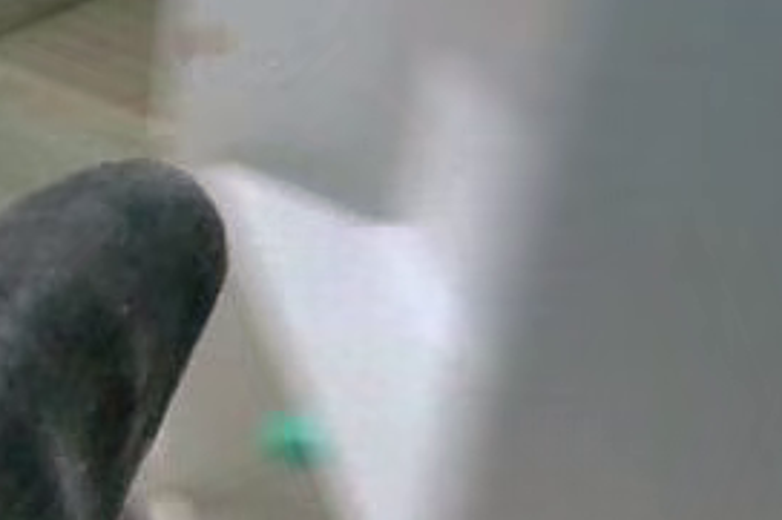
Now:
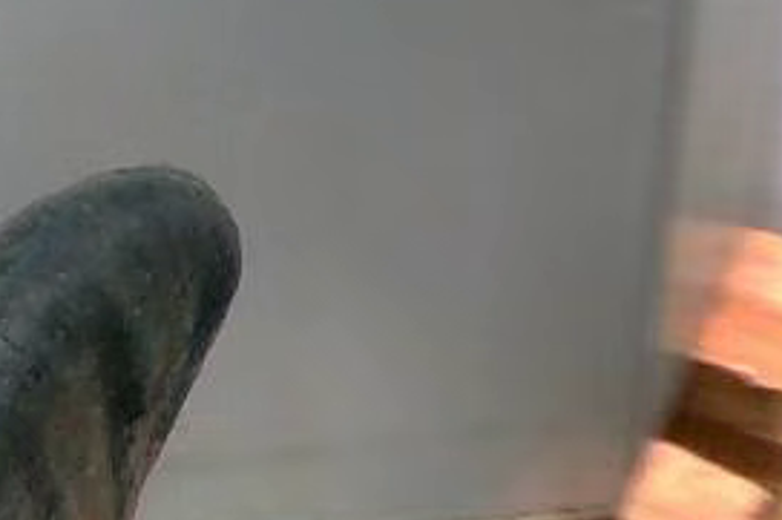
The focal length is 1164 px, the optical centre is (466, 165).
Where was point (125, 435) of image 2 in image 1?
on the gripper
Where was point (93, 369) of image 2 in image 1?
on the gripper
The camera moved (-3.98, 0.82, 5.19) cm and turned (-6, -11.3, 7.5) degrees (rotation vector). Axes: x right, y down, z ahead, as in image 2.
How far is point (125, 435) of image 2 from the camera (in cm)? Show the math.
In image 1: it moves with the camera, so can't triangulate
Depth ≈ 8.2 cm
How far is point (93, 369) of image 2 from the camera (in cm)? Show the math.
In image 1: it moves with the camera, so can't triangulate
Depth ≈ 7.6 cm
